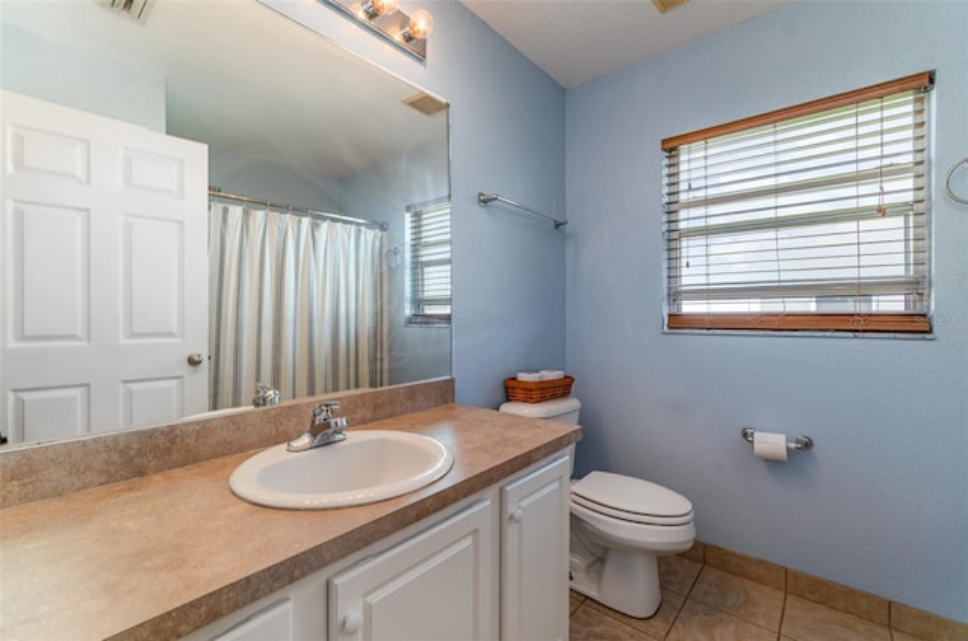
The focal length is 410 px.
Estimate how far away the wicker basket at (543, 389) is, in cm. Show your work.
Edges: (504, 391), (572, 388)
True span ~ 30.2 cm
Span in pixels = sqrt((572 - 504)**2 + (391 - 388)**2) = 68 px
Depth = focal length * true span / span in pixels = 410 * 30.2 / 68 = 182.1 cm
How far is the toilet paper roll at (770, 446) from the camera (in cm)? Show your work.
Edges: (752, 444), (787, 444)
True span ~ 14.0 cm
Span in pixels = 787 - 752 = 35 px
Depth = focal length * true span / span in pixels = 410 * 14.0 / 35 = 164.0 cm
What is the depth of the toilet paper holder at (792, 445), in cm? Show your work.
Edges: (740, 434), (813, 444)
True span ~ 29.1 cm
Span in pixels = sqrt((813 - 740)**2 + (444 - 434)**2) = 74 px
Depth = focal length * true span / span in pixels = 410 * 29.1 / 74 = 161.2 cm
